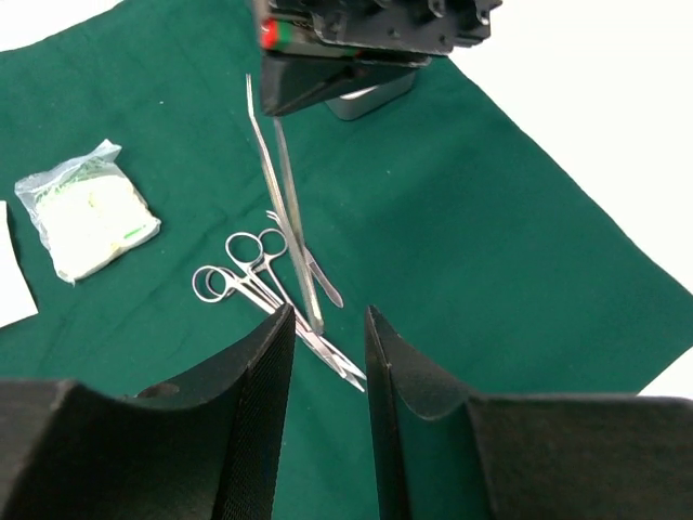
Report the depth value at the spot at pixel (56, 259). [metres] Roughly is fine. 0.33m
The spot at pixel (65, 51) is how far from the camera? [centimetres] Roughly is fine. 43cm
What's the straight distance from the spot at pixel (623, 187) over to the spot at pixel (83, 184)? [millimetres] 468mm
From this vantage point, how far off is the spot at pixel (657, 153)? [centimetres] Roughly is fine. 39cm
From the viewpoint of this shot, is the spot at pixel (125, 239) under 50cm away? yep
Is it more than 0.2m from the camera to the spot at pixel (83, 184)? yep
